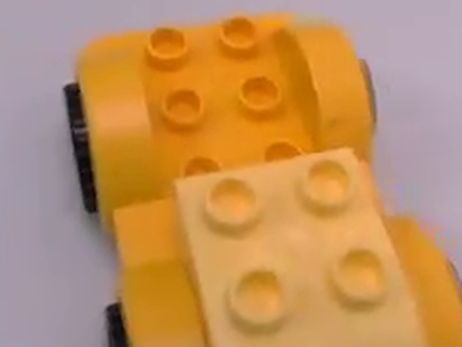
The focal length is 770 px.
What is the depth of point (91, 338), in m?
0.151
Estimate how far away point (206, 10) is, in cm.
20.0
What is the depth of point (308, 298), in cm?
11.6
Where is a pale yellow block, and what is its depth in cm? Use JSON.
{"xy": [306, 302], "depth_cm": 11.5}
